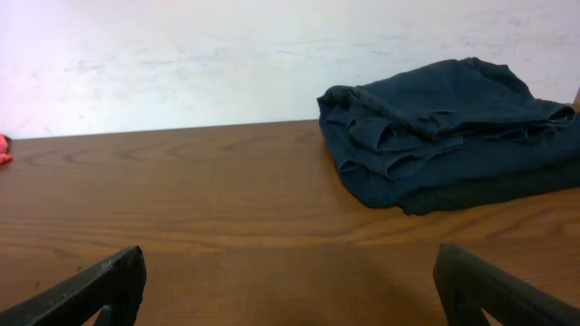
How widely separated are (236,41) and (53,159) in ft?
1.358

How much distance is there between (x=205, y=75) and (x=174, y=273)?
39.5cm

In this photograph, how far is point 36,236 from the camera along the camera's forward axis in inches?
14.58

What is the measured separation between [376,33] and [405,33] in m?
0.053

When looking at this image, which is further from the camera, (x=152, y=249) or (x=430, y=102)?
(x=430, y=102)

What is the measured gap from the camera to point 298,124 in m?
0.606

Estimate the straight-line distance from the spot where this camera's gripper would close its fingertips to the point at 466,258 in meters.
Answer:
0.052

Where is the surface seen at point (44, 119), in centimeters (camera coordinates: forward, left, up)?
(63.1, 52.6, 9.3)

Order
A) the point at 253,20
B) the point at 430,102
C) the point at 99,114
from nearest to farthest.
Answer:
the point at 430,102
the point at 253,20
the point at 99,114

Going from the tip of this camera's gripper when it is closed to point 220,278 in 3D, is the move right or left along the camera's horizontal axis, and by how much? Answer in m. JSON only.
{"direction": "left", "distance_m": 0.067}

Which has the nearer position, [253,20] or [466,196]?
[466,196]

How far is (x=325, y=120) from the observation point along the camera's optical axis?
0.516 meters

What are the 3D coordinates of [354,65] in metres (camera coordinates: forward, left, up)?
(0.560, -0.129, 0.184)

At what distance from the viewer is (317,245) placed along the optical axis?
0.323m

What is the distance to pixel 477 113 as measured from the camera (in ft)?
1.152

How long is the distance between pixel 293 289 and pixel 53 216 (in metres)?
0.355

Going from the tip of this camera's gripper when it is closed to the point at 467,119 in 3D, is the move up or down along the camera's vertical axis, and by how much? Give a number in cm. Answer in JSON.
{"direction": "up", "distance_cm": 8.1}

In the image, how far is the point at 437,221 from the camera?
13.42 inches

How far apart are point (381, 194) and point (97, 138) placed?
0.595 meters

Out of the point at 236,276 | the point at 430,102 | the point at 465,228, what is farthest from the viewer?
the point at 430,102

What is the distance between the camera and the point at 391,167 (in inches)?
13.82

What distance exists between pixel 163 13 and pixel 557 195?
657 millimetres

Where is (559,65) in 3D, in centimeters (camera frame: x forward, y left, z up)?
(55.9, -52.2, 18.4)

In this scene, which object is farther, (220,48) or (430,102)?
(220,48)

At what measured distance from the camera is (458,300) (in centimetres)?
8.4

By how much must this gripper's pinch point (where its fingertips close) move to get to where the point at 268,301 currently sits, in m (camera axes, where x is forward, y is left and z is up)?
(0.176, 0.017, -0.094)

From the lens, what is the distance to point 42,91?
0.600m
